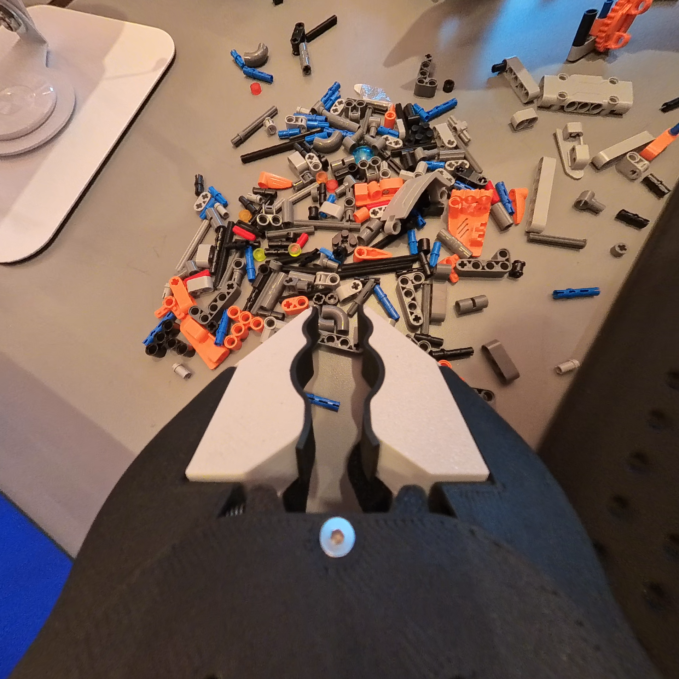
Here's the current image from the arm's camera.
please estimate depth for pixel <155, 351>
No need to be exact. It's roughly 16 cm from the lens.
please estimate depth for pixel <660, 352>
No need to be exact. It's roughly 14 cm from the lens.
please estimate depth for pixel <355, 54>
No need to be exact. It's roughly 22 cm from the lens.
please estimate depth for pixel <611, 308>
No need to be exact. It's roughly 16 cm from the lens.
